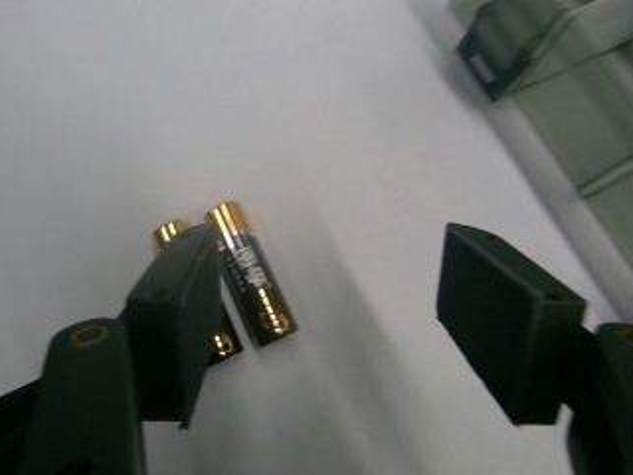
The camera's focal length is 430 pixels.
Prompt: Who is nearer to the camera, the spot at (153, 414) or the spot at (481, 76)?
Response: the spot at (153, 414)

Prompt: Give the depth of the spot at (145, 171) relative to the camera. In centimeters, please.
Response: 16.0cm

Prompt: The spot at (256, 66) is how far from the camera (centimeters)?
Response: 17.5cm

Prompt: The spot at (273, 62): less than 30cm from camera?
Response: yes

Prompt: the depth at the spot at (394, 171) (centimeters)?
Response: 16.6cm

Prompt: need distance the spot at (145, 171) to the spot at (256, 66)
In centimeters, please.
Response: 6.2cm

